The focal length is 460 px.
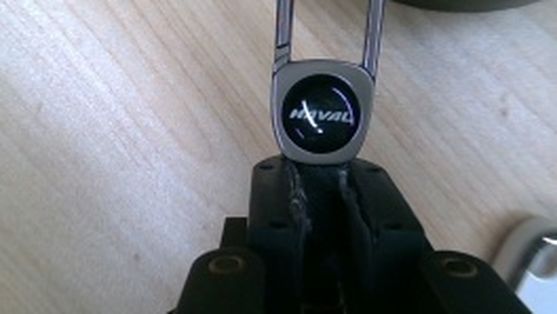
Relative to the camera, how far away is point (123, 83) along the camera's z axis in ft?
0.457

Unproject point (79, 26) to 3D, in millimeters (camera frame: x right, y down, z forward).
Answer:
(-59, -39, 137)

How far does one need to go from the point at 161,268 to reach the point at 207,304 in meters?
0.090

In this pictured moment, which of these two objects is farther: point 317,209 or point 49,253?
point 49,253

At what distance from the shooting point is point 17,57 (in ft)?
0.451

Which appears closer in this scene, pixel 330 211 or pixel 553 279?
pixel 330 211

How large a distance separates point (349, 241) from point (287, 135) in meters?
0.024

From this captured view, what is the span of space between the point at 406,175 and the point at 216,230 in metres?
0.063

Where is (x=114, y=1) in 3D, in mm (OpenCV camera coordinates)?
(-48, -46, 136)

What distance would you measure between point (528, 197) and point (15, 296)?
170 mm

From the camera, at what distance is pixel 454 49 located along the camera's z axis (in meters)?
0.140

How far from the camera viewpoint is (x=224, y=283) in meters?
0.068

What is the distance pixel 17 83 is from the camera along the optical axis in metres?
0.139

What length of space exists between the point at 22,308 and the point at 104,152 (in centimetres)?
6.0

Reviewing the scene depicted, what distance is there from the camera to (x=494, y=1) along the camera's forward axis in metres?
0.119

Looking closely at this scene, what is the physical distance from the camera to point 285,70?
0.291ft

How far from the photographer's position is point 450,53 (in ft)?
0.460

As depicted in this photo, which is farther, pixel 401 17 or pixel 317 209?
pixel 401 17

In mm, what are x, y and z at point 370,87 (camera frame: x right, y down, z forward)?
(18, -13, 90)

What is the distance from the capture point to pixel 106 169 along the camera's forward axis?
14.3 cm

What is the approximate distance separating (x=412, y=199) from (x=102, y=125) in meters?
0.100
